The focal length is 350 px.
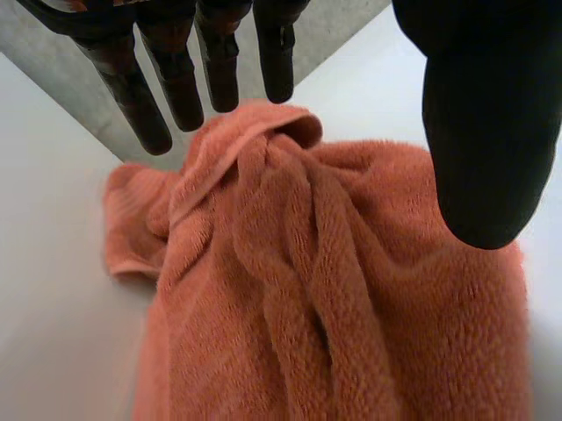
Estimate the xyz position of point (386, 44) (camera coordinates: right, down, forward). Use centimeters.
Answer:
(12.3, -19.8, 40.0)

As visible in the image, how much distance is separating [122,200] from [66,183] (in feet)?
0.168

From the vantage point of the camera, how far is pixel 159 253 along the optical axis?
12.04 inches

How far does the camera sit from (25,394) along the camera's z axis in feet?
0.540

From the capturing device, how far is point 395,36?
401 millimetres

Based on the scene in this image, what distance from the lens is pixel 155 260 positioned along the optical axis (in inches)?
11.51

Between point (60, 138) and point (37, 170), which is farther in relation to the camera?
point (60, 138)

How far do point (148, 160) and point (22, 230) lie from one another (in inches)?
11.98

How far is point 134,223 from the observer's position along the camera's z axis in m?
0.327

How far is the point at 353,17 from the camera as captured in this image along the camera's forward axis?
523 millimetres

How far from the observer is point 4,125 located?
0.309m

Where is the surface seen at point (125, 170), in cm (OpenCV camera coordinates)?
(-17.9, -4.9, 39.2)

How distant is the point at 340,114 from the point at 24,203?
0.927 feet

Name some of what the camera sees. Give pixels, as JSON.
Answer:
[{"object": "towel", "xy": [334, 290]}]

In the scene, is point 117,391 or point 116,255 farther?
point 116,255

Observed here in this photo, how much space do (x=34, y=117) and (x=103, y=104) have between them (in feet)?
0.402

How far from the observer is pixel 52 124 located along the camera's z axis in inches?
15.41

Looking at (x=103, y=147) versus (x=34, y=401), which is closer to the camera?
(x=34, y=401)
